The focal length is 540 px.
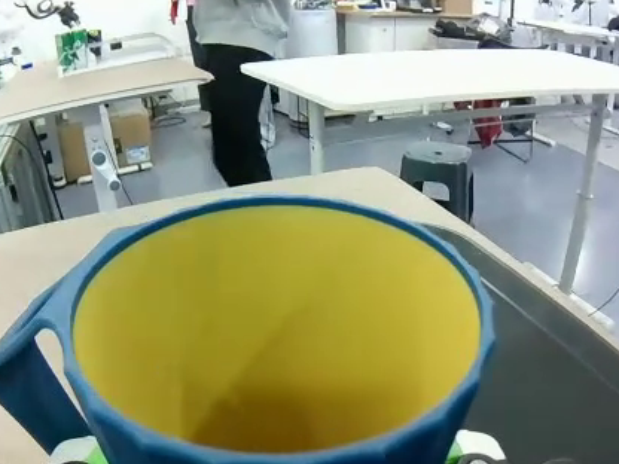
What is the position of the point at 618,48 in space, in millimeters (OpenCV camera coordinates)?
(2738, -1686, 4042)

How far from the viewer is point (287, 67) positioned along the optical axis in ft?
4.233

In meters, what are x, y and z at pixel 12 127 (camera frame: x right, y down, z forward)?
(-0.984, -0.369, 1.585)

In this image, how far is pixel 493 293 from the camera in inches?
13.73

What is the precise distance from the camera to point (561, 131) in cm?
361.0

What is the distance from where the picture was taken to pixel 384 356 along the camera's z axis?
12.8 centimetres

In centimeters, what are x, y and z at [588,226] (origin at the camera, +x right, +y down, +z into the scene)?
(130.2, -4.6, 227.9)

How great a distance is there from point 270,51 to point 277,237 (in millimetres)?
1415

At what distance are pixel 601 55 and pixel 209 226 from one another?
4.887m

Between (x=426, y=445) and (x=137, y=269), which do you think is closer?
(x=426, y=445)

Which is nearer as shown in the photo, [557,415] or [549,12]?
[557,415]

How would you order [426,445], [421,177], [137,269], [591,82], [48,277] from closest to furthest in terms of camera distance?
[426,445], [137,269], [48,277], [591,82], [421,177]

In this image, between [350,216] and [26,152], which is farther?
[26,152]

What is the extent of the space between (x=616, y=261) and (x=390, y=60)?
1364 millimetres

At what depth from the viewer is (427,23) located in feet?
11.203

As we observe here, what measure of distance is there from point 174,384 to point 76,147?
10.628 feet

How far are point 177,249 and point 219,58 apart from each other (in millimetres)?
1416

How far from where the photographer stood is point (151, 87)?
1.209 m

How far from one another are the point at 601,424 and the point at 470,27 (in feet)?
11.958

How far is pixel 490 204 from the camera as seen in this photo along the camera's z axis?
251.4 cm

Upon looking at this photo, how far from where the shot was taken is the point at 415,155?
210.0 cm

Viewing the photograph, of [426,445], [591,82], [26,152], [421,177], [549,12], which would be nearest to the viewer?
[426,445]

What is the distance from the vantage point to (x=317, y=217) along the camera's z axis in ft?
0.415
